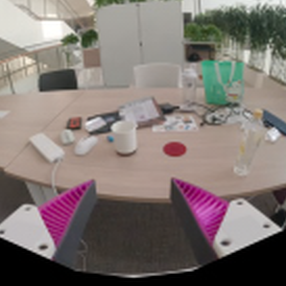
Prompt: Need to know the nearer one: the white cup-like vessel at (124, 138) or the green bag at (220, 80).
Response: the white cup-like vessel

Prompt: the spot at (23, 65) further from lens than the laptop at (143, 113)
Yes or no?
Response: yes

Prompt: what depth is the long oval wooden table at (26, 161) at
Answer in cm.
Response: 65.3 cm

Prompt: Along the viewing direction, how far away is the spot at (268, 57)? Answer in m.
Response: 2.856 m

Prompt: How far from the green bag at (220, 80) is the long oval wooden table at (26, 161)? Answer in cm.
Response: 106.1 cm

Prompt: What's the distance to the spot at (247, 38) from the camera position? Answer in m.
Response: 3.338 m

